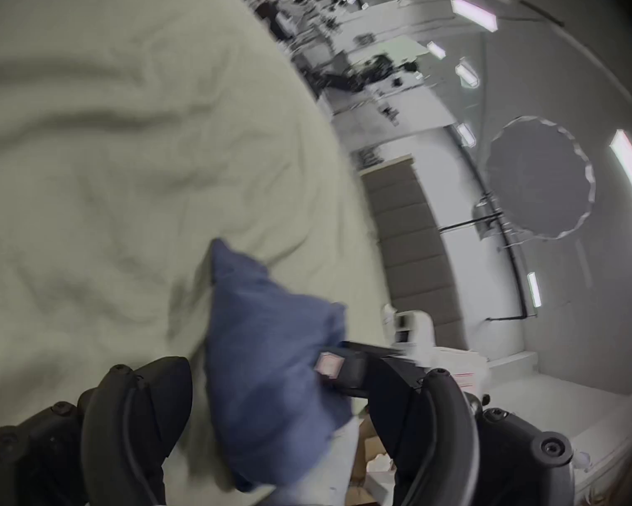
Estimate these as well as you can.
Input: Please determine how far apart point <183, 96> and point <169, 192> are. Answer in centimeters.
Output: Roughly 12.9 centimeters.
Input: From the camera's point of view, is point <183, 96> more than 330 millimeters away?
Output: no
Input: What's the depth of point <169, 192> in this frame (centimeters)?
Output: 15.6 centimeters or so.
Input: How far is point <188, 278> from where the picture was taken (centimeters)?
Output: Depth: 16.0 centimeters.
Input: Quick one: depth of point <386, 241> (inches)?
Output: Its depth is about 48.1 inches.
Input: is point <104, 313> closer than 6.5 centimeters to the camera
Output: no
